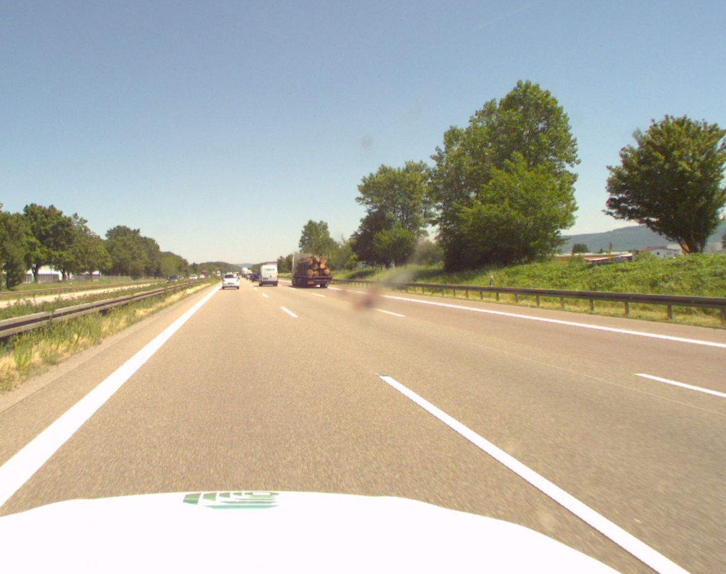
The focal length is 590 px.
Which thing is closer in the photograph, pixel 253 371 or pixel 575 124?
pixel 253 371

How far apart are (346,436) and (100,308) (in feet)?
44.6

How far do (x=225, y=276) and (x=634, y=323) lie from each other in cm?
4164

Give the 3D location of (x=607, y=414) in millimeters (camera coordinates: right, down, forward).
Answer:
(2425, 1317, 7043)

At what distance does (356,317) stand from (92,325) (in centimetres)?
974

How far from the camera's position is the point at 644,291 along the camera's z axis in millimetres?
26403

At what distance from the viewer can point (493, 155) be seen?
5596 cm

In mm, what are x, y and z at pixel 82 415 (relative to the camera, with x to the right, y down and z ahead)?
(-3058, 1394, 5929)

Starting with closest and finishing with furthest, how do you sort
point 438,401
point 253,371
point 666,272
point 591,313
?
point 438,401
point 253,371
point 591,313
point 666,272

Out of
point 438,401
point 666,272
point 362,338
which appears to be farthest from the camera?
point 666,272

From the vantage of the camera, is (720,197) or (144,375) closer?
(144,375)

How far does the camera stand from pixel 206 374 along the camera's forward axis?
863 cm

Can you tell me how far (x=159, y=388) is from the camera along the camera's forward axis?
24.7 ft

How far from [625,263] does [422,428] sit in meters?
27.0

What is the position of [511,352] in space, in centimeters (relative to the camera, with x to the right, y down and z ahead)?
(259, 122, 1223)

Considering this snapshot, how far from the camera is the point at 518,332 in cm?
1605

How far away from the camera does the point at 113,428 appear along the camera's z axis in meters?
5.56

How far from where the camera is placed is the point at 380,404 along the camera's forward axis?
7056 millimetres

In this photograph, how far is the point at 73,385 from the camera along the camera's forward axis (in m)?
7.52

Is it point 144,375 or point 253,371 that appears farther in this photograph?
point 253,371

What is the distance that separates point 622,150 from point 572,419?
31.3 metres

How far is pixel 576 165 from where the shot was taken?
5065 centimetres

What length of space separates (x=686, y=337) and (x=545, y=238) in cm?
3088
